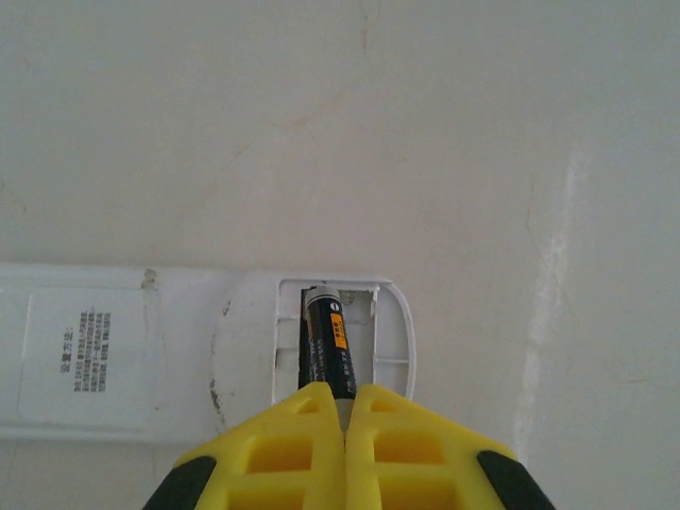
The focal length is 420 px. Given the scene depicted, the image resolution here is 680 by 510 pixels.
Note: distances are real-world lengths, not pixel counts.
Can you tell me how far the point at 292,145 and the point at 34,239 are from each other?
98 millimetres

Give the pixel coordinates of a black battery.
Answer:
(327, 345)

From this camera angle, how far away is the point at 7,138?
0.152 meters

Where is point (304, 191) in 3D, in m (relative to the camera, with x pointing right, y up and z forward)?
(-0.013, 0.022, 0.149)

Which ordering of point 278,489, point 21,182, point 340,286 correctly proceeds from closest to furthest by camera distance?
point 278,489, point 340,286, point 21,182

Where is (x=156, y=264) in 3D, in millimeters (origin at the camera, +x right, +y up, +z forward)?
(-64, -3, 146)

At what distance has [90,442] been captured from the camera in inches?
5.45

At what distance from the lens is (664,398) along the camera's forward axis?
0.461 ft

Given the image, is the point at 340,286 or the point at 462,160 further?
the point at 462,160

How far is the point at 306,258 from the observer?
14.6 centimetres

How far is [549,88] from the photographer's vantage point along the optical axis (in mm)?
154

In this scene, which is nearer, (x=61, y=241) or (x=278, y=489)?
(x=278, y=489)

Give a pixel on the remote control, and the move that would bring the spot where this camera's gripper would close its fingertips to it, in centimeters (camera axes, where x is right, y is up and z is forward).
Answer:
(96,356), offset (-7.6, 0.4, 3.2)

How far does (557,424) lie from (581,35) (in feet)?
0.467

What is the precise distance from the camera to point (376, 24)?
0.157 m

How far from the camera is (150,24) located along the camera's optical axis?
0.517 ft

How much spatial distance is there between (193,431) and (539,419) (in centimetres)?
11.2

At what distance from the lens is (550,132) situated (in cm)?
15.2

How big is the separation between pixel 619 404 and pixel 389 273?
0.090m
